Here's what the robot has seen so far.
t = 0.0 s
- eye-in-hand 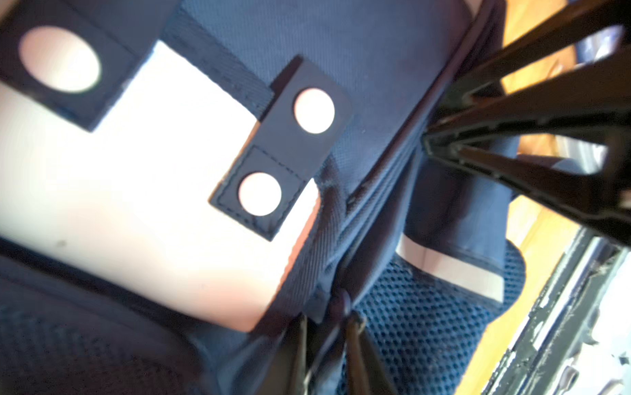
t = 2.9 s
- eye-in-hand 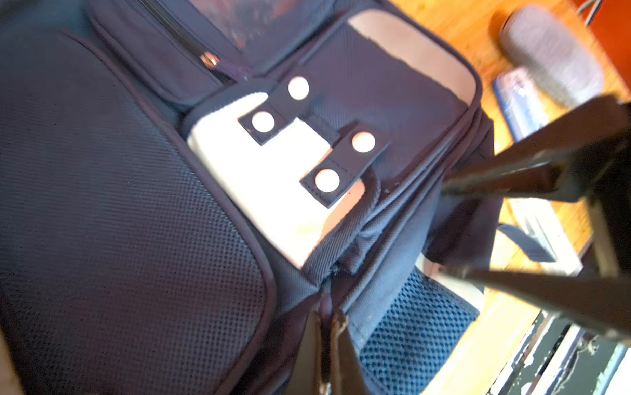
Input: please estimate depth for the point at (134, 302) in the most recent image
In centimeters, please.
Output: 10.9
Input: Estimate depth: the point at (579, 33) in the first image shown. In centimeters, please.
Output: 7.6
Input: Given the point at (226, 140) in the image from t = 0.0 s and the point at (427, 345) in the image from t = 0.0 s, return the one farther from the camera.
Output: point at (427, 345) in the image from t = 0.0 s
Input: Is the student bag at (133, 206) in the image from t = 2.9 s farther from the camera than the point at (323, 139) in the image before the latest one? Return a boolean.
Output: true
